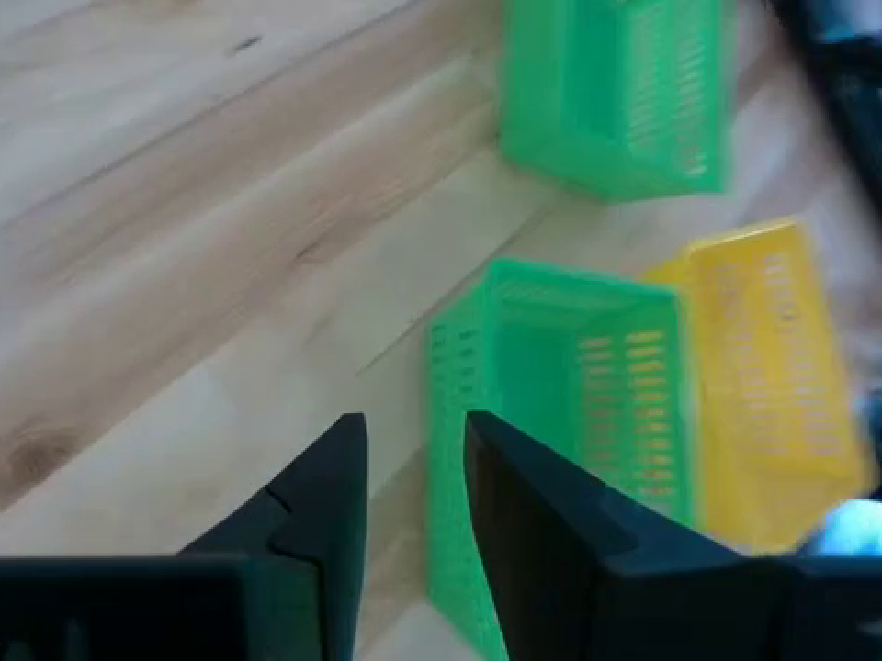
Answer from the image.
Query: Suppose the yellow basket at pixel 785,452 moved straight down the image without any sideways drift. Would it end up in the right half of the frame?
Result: Yes.
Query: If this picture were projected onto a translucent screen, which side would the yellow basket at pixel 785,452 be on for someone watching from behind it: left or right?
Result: Left.
